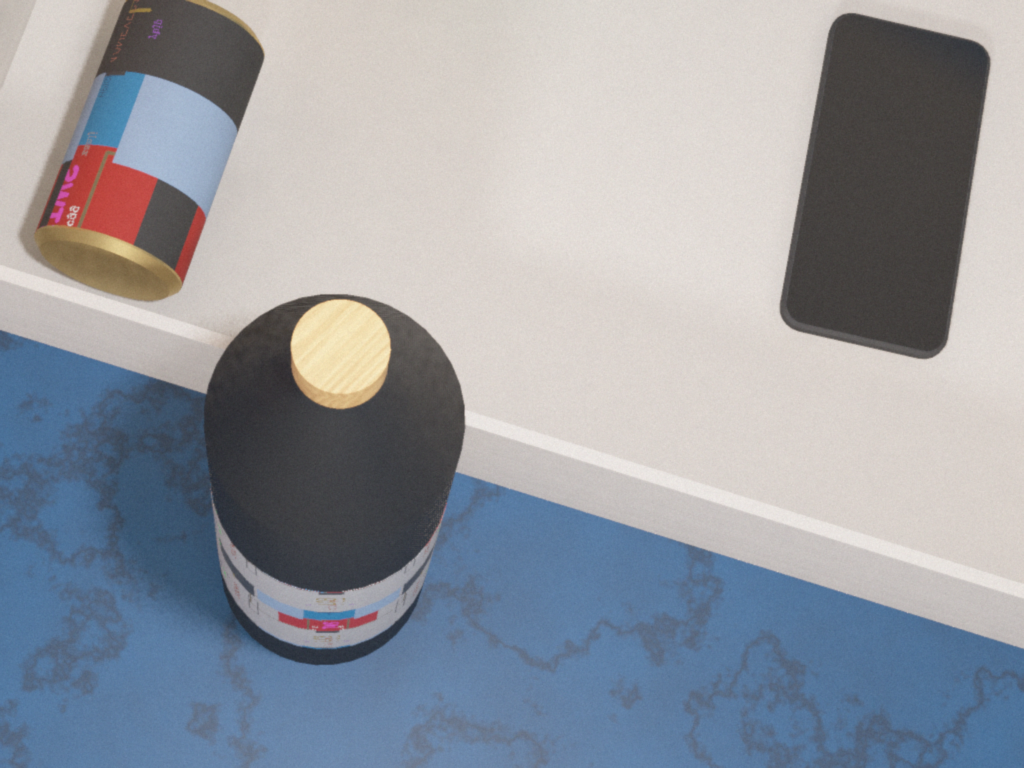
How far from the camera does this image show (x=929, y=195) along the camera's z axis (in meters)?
1.064

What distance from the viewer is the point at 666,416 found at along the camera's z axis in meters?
1.030

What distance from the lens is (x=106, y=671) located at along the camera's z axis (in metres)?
0.977

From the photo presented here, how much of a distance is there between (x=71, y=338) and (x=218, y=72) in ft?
0.429

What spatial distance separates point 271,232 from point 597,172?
15.2 centimetres

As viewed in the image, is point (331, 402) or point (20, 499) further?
point (20, 499)

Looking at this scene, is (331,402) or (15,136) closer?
(331,402)

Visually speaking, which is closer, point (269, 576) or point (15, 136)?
point (269, 576)

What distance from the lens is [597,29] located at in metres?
1.081

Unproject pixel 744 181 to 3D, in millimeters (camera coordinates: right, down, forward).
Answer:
(107, -93, 1066)

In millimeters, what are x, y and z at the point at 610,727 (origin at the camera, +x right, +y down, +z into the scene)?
(42, 147, 990)

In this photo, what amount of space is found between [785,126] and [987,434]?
171 mm

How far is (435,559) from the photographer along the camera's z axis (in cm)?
100.4

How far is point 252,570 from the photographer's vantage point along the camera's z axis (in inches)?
33.41

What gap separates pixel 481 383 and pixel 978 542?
23.2cm

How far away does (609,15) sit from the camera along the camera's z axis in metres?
1.084

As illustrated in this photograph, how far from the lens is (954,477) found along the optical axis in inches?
40.72
